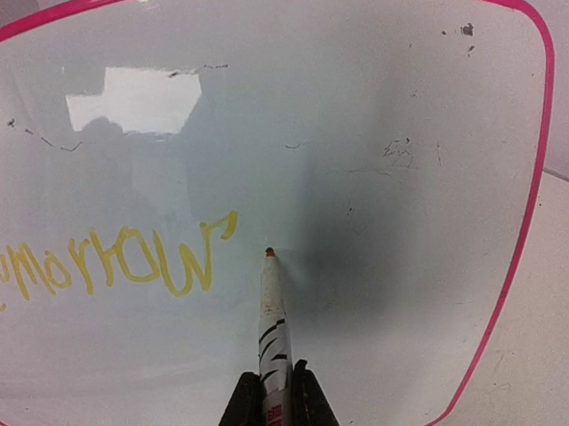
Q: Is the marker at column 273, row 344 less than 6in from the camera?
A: yes
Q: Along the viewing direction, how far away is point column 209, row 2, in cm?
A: about 9.5cm
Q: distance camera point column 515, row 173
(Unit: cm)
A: about 13.5cm
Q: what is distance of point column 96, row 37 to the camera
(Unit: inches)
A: about 3.7in
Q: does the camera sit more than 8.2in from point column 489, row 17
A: no
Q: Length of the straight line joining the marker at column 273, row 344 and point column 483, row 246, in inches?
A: about 4.8in
